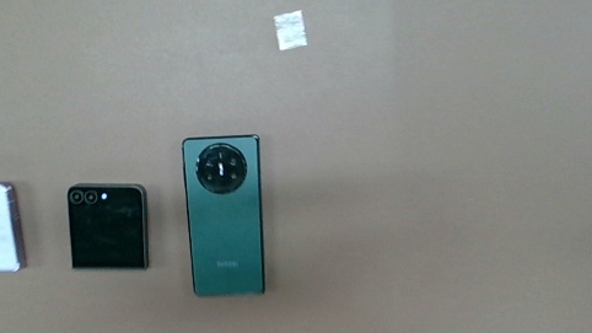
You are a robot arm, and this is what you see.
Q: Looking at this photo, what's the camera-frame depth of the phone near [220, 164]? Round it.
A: 0.44 m
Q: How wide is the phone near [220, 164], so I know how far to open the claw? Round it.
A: 0.07 m
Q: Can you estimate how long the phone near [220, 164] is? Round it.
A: 0.15 m
